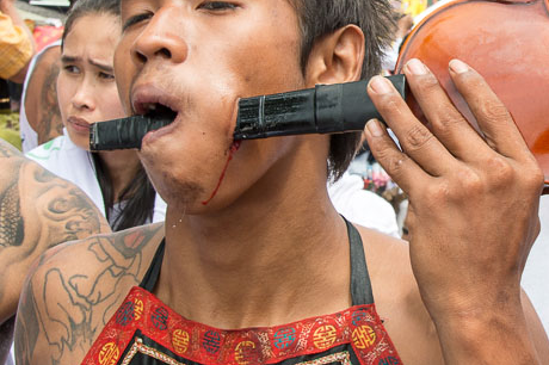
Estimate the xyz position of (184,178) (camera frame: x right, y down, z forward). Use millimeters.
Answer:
(-153, -7, 1563)

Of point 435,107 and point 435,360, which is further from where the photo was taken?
point 435,360

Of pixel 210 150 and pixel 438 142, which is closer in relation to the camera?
pixel 438 142

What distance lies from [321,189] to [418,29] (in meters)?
0.37

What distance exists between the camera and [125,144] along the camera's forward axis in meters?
1.58

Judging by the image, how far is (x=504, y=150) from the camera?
1.31 m

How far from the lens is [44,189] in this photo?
2.34 m

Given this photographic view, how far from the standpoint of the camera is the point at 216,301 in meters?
1.75

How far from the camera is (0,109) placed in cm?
615

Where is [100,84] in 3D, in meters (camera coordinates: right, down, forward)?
(-0.73, -0.41, 3.84)

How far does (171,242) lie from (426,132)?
0.68 metres

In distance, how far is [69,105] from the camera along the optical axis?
3.89 metres

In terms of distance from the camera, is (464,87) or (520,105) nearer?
(464,87)

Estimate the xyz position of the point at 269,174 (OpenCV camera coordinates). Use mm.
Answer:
(-10, -15, 1714)

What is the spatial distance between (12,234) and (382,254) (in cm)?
93

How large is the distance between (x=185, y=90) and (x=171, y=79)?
3 cm

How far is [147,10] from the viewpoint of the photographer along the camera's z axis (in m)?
1.73

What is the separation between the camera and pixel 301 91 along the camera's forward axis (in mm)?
1494

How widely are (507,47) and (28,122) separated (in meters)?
4.07

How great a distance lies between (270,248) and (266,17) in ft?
1.43

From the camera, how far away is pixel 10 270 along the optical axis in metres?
2.16
